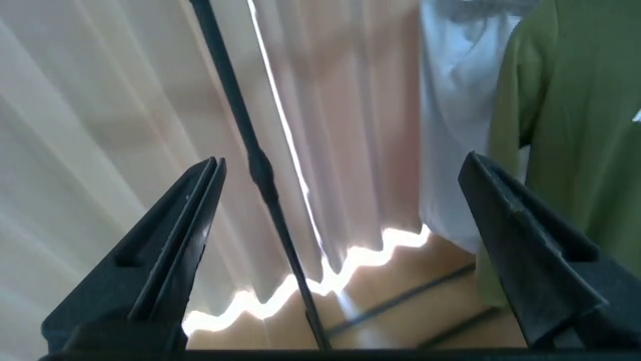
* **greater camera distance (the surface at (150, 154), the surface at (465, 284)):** the surface at (465, 284)
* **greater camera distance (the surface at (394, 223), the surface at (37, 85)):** the surface at (394, 223)
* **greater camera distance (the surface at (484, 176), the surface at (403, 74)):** the surface at (403, 74)
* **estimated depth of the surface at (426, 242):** 120 centimeters
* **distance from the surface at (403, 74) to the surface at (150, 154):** 62 centimeters
